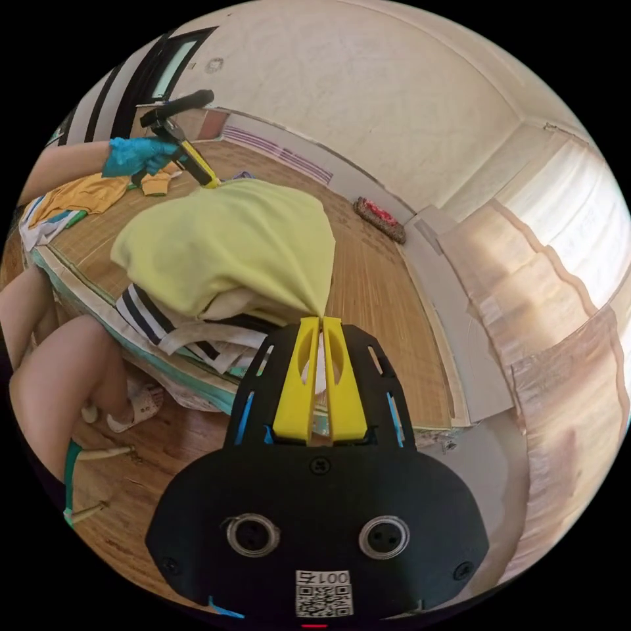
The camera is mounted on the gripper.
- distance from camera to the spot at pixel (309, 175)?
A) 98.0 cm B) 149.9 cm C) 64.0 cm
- B)
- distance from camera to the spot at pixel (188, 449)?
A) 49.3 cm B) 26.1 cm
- A)
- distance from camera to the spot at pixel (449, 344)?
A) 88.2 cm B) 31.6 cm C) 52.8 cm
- A)
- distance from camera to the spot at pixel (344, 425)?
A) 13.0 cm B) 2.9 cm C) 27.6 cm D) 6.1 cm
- D)
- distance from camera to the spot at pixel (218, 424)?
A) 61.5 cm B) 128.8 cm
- A)
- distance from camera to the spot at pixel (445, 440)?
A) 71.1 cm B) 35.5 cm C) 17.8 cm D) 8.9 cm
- A)
